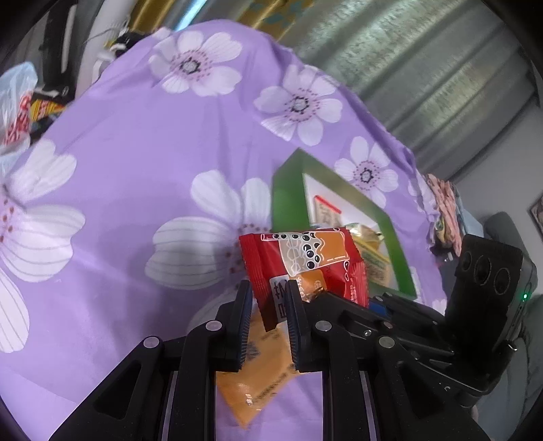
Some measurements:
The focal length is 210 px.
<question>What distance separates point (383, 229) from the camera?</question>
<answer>41.3 centimetres</answer>
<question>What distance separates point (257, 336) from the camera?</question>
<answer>15.1 centimetres</answer>
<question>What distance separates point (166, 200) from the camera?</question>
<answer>19.6 centimetres</answer>
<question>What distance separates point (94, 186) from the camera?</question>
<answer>14.7 centimetres</answer>
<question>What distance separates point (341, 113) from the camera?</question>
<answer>48.2 centimetres</answer>
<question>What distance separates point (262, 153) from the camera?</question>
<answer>36.5 centimetres</answer>
